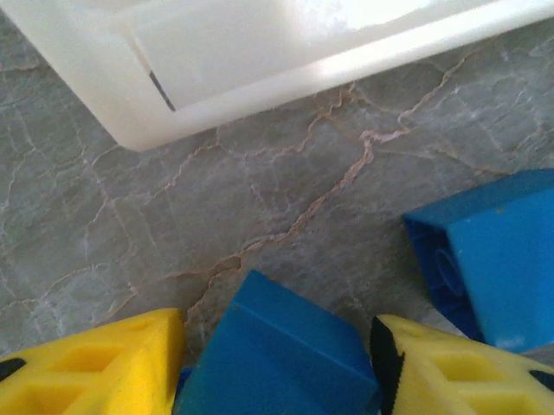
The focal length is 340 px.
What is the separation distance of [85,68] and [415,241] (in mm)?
94

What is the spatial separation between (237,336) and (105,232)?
0.201 ft

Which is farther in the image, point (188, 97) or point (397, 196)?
point (397, 196)

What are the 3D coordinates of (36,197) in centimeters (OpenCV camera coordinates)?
(-7.9, -0.4, 11.2)

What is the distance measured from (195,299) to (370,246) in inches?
2.30

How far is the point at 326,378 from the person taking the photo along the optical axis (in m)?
0.077

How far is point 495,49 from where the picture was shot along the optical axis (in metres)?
0.099

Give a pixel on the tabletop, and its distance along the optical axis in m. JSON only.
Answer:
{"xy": [260, 200], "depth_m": 0.107}

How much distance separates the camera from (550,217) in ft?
0.232

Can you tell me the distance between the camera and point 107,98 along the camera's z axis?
0.067 meters

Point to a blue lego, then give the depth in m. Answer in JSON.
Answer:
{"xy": [290, 367], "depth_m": 0.077}

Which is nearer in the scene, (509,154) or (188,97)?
(188,97)

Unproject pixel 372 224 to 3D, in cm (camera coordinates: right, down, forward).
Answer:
(3.1, 0.5, 10.4)

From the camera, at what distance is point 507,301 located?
0.237ft

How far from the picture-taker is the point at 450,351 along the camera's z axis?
0.070 metres

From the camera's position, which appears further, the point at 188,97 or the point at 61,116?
the point at 61,116

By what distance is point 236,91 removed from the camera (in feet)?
0.238

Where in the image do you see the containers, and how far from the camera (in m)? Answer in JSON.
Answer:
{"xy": [260, 60], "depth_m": 0.069}

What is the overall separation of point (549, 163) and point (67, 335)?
0.162 m

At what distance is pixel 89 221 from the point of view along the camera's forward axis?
0.365 feet
